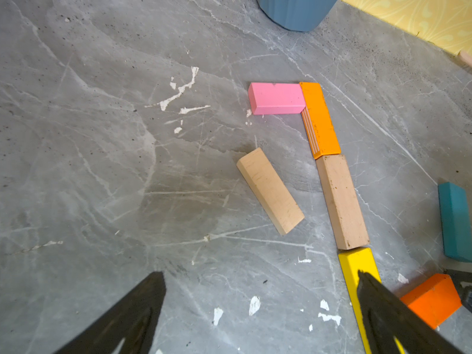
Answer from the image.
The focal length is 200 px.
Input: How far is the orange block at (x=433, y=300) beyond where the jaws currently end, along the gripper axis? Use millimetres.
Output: About 59 millimeters.
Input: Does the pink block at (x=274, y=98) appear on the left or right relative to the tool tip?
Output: Right.
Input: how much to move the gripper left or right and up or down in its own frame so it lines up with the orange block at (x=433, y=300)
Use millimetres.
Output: Right by 177 millimeters, then down by 110 millimeters.
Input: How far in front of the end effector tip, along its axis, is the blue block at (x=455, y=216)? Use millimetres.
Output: About 132 millimeters.
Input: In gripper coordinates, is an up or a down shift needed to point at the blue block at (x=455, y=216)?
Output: Down.
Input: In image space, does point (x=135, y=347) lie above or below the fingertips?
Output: Below.
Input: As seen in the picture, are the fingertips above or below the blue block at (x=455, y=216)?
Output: Below.
